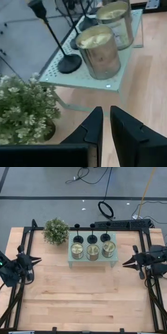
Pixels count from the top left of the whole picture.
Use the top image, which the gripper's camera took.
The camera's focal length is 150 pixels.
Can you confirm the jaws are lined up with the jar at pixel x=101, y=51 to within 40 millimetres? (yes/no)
Yes
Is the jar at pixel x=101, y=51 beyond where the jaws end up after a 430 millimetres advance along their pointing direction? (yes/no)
No
